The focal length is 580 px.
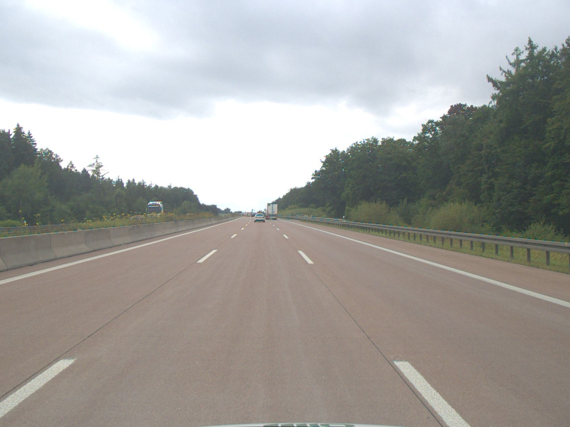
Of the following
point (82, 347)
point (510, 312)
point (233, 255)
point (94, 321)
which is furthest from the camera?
point (233, 255)

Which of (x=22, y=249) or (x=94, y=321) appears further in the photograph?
(x=22, y=249)

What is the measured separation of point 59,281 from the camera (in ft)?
41.1

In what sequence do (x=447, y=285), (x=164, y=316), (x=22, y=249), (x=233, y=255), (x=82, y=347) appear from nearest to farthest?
(x=82, y=347), (x=164, y=316), (x=447, y=285), (x=22, y=249), (x=233, y=255)

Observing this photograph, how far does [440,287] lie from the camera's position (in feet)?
40.0

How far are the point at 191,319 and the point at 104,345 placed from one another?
1819mm

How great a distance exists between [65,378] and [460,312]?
20.1 feet

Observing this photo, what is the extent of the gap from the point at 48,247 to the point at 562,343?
15.3 m

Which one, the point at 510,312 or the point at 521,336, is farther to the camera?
the point at 510,312

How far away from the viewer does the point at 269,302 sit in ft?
32.6

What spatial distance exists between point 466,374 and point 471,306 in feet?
14.7

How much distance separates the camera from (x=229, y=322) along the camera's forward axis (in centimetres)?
807

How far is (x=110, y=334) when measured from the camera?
7.25 metres

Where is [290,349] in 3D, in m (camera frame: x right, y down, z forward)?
(0.07, 1.46, 6.46)

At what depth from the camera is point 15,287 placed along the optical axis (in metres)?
11.5

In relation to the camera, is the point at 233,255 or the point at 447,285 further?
the point at 233,255

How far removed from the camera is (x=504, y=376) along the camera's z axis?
559 cm

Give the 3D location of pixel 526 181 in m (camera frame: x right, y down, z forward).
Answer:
(27.67, -3.51, 66.15)

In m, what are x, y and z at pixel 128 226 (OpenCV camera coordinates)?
(-7.83, 0.63, 28.58)

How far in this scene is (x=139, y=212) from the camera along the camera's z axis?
3403cm

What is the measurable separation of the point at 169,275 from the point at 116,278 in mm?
1268

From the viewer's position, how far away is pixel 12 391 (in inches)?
196

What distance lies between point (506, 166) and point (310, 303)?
194ft
